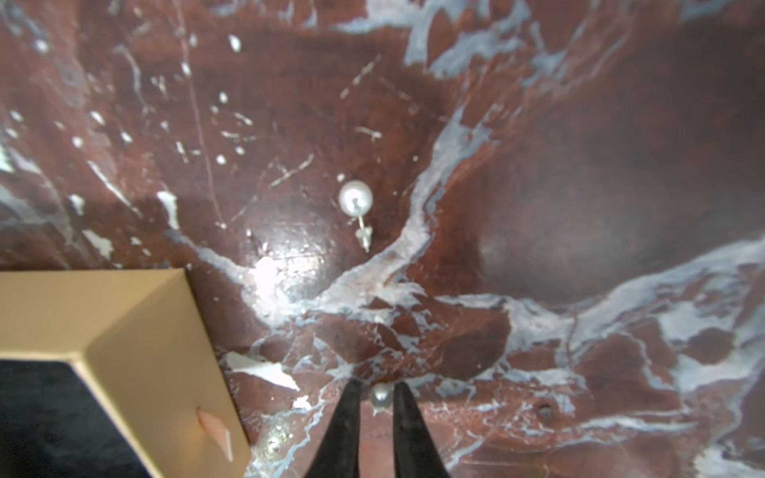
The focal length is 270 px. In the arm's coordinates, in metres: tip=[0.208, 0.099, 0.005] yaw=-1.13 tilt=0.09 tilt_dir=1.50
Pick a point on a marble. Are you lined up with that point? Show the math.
Marble: pixel (551, 136)
Going straight down, the gripper lands at: (375, 393)
Offset right in the image ≈ 0.038 m
Offset up in the image ≈ 0.080 m
Image right, in the arm's axes = (cos(yaw), sin(yaw)) = (cos(-1.13), sin(-1.13)) = (0.427, -0.904)
Image up, in the arm's axes = (-sin(yaw), cos(yaw)) = (0.904, 0.427)
Move = offset right × image right + offset up × image up = 0.038 × (0.427, -0.904) + 0.080 × (0.904, 0.427) = (0.089, 0.000) m
New position = tip + move = (0.208, 0.099) + (0.089, 0.000) = (0.297, 0.099) m
Distance to move = √(0.089² + 0.000²) = 0.089 m
Lined up (within 0.02 m)? 0.089 ≥ 0.02, so no
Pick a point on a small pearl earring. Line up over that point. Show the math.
Small pearl earring: pixel (354, 198)
Going straight down, the gripper lands at: (375, 393)
Offset right in the image ≈ -0.005 m
Offset up in the image ≈ 0.067 m
Image right, in the arm's axes = (cos(yaw), sin(yaw)) = (cos(-1.13), sin(-1.13)) = (0.427, -0.904)
Image up, in the arm's axes = (-sin(yaw), cos(yaw)) = (0.904, 0.427)
Move = offset right × image right + offset up × image up = -0.005 × (0.427, -0.904) + 0.067 × (0.904, 0.427) = (0.058, 0.033) m
New position = tip + move = (0.208, 0.099) + (0.058, 0.033) = (0.266, 0.132) m
Distance to move = √(0.058² + 0.033²) = 0.067 m
Lined up already (within 0.02 m)? 0.067 ≥ 0.02, so no
